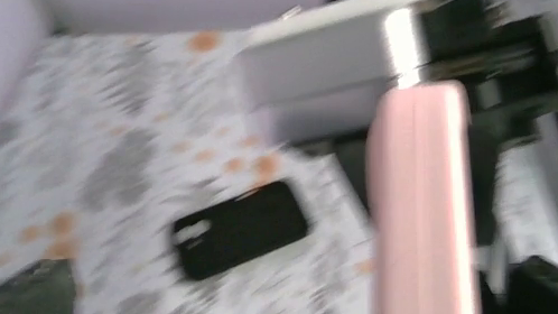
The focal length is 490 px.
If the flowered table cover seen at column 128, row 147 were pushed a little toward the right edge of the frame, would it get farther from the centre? No
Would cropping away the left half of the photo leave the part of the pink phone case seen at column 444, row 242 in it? Yes
